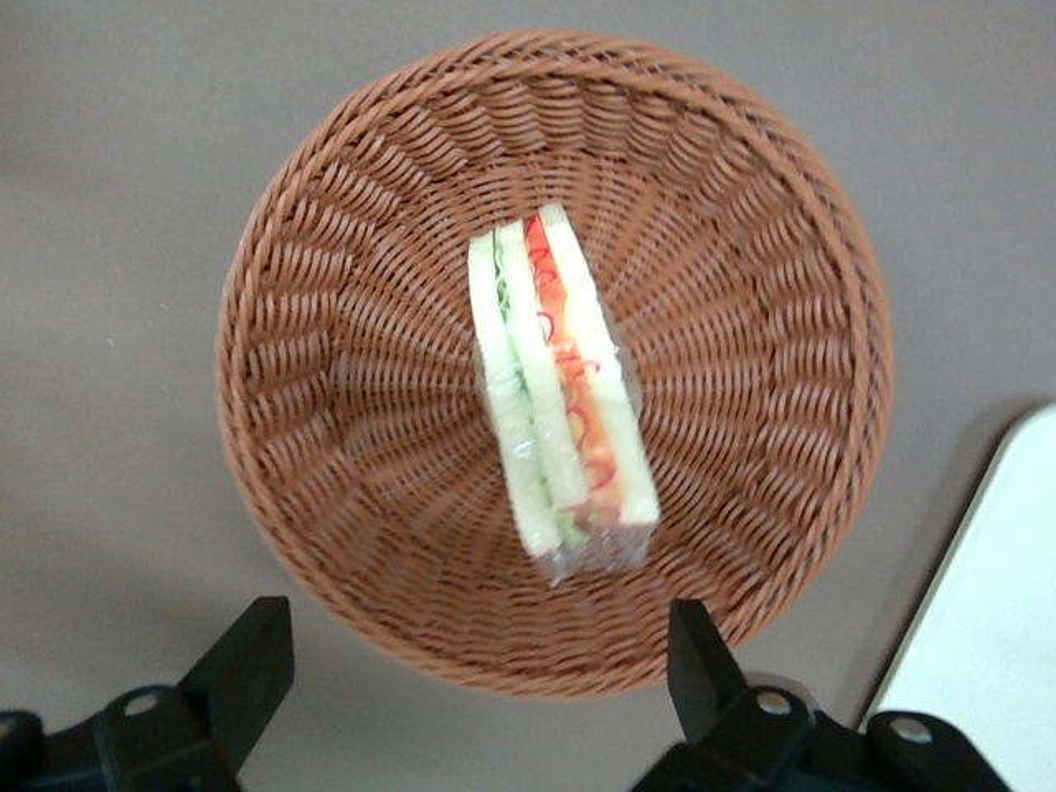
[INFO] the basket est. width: 29 centimetres
